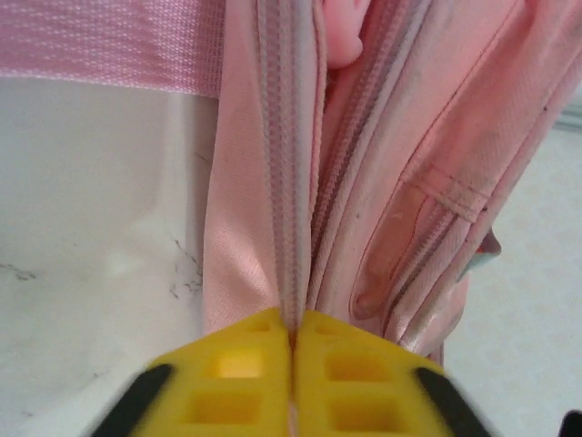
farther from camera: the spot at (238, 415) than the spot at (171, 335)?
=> No
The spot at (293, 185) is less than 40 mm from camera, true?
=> No
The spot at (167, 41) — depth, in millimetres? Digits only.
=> 87
